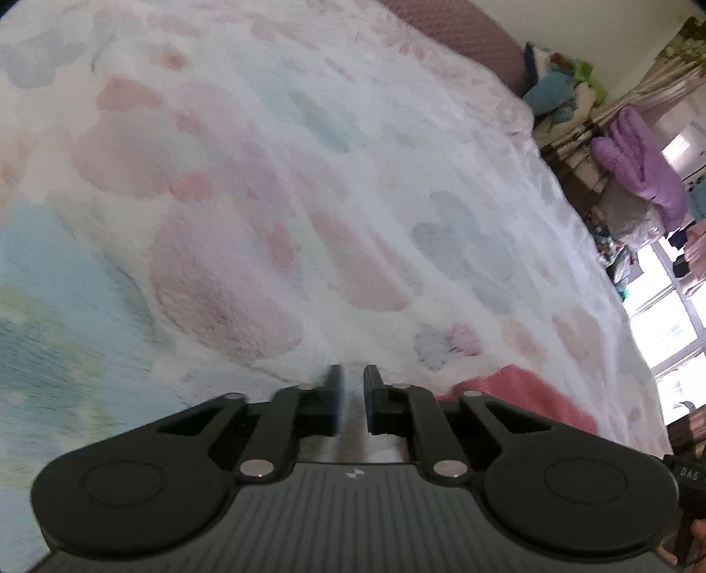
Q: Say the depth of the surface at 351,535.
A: 4.4 centimeters
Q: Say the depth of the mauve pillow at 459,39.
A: 136.7 centimeters
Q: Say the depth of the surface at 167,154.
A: 18.9 centimeters
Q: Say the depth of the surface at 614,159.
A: 126.3 centimeters
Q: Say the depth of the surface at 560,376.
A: 32.5 centimeters
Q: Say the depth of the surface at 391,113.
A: 51.2 centimeters
